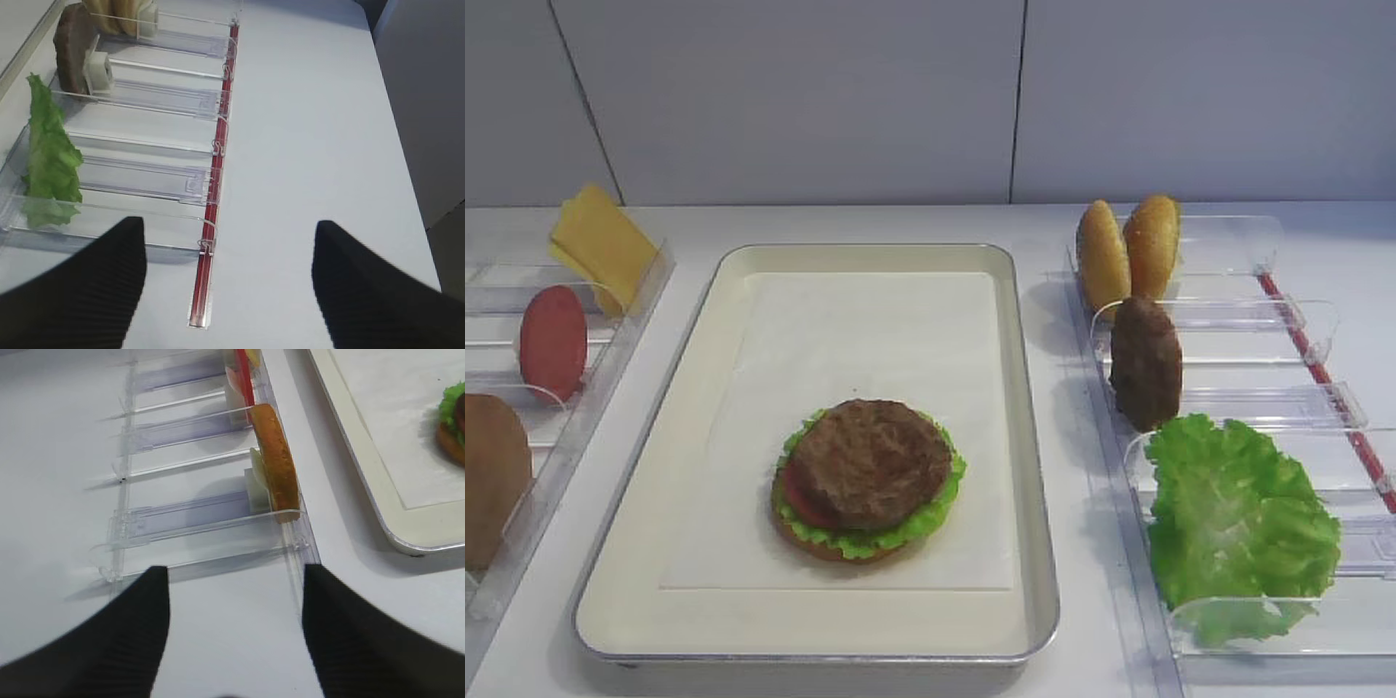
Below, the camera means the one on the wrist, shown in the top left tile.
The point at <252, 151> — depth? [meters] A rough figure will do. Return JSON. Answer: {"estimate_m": 0.37}
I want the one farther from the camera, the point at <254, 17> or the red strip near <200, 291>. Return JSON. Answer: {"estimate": "point at <254, 17>"}
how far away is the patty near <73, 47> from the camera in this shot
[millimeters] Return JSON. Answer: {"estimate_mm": 313}
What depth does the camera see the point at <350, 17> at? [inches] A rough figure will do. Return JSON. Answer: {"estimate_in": 22}
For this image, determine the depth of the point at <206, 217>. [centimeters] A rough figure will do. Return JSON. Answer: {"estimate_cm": 32}
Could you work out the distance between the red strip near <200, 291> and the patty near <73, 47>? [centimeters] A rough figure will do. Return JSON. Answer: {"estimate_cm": 23}
